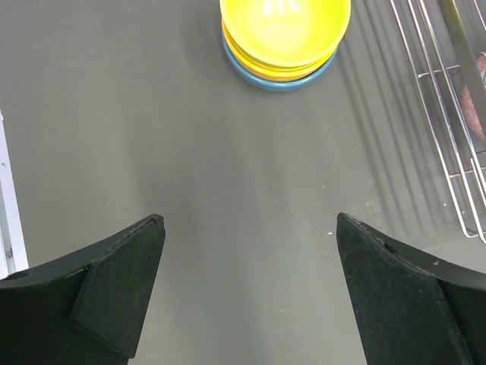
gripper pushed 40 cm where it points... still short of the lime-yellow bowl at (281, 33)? no
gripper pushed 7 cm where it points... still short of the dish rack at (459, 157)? yes
